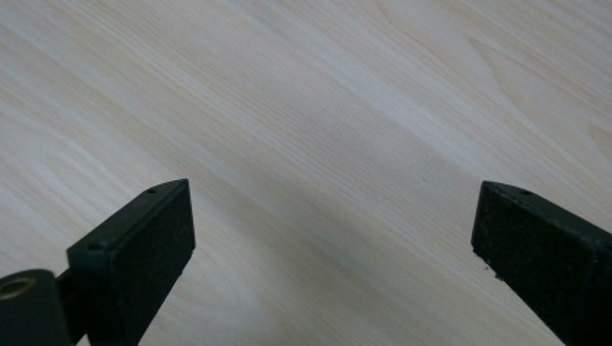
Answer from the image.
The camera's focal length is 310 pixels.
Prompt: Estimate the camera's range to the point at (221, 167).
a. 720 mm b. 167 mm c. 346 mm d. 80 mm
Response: b.

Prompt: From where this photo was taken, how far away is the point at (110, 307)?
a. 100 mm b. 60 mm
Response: b.

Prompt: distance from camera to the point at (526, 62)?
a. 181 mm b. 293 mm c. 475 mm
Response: a.

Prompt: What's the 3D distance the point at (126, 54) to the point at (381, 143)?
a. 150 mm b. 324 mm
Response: a.

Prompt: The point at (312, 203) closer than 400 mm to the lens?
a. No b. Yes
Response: b.

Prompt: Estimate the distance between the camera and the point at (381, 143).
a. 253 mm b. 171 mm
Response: b.

